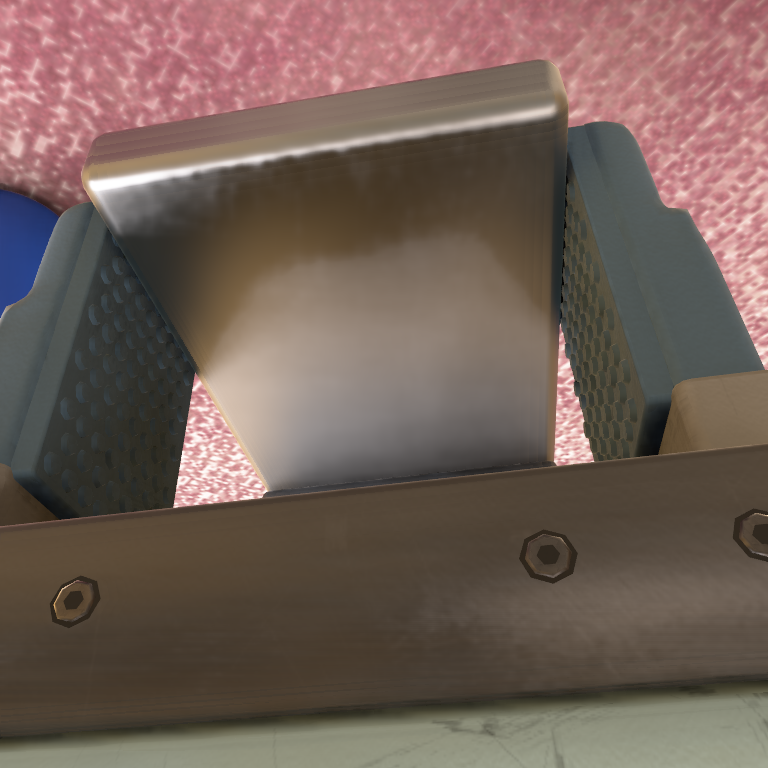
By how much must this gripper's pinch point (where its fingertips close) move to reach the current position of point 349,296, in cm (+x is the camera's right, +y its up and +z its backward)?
(-0.1, -0.9, 0.6)

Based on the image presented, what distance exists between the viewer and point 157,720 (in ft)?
0.201

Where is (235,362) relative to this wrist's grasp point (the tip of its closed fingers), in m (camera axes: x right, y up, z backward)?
(-0.022, -0.019, -0.007)

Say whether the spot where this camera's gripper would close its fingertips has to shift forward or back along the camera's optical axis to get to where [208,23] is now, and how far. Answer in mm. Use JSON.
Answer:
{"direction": "forward", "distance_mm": 130}

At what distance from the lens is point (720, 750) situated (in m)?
0.051

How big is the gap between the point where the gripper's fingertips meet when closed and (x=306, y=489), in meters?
0.066

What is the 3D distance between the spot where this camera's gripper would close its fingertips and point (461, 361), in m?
0.029

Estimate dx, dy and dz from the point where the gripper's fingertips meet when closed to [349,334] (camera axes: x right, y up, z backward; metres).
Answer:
(-0.001, -0.015, -0.001)

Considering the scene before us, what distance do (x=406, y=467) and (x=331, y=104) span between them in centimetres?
8.9

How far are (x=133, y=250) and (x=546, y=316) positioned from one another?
70 mm

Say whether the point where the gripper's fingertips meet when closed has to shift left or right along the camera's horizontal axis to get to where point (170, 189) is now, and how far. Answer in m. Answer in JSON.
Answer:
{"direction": "left", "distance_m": 0.025}

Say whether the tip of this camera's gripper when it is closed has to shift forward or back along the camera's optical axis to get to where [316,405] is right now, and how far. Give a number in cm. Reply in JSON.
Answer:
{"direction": "forward", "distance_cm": 1.8}

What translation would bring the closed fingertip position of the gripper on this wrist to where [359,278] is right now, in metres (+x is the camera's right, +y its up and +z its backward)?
(0.001, -0.006, 0.009)

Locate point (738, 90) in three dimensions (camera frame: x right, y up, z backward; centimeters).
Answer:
(13.9, 11.5, -28.7)

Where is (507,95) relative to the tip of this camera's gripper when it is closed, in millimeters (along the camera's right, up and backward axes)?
(22, 15, 32)

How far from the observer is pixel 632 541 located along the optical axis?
0.204 feet

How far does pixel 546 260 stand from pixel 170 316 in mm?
64

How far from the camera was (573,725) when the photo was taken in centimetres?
5.5

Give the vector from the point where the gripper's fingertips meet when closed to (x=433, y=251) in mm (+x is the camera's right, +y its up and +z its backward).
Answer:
(13, -2, 14)

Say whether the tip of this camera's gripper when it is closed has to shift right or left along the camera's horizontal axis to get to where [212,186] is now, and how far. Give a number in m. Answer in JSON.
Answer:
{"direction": "left", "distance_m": 0.019}
